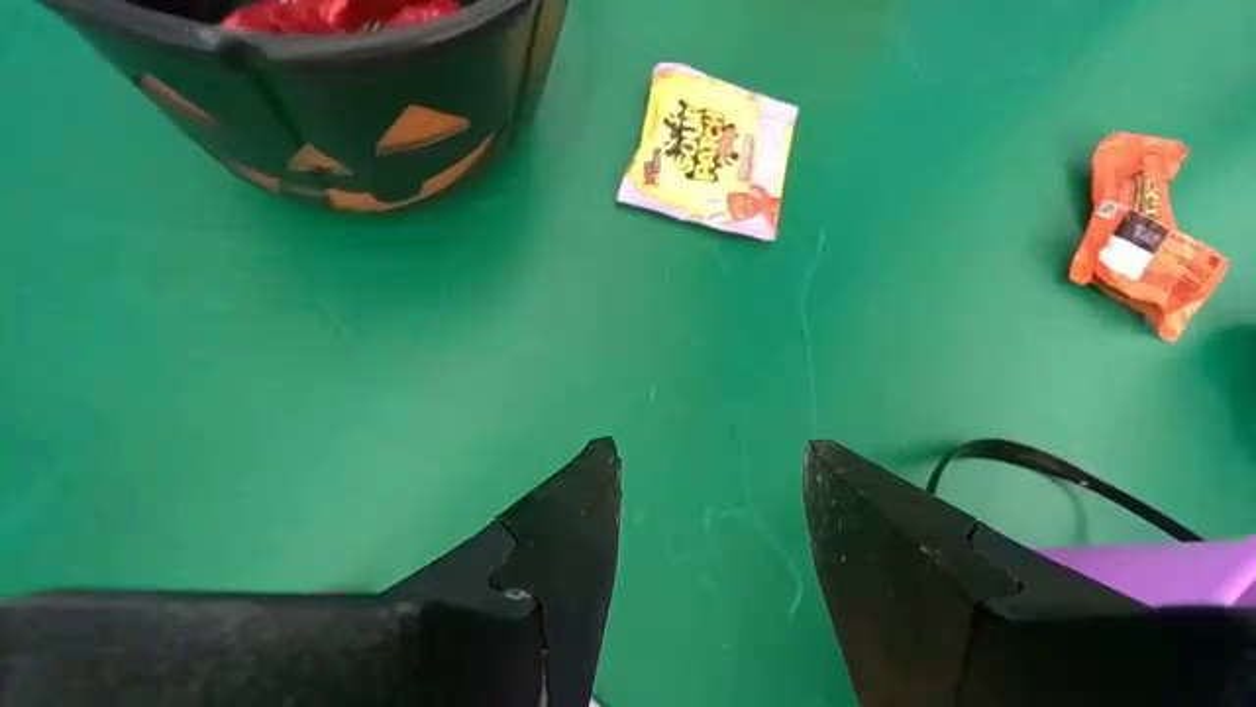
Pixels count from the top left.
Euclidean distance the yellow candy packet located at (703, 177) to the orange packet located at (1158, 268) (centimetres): 26.3
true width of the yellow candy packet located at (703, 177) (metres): 0.076
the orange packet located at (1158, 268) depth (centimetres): 35.0
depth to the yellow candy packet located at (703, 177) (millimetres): 317
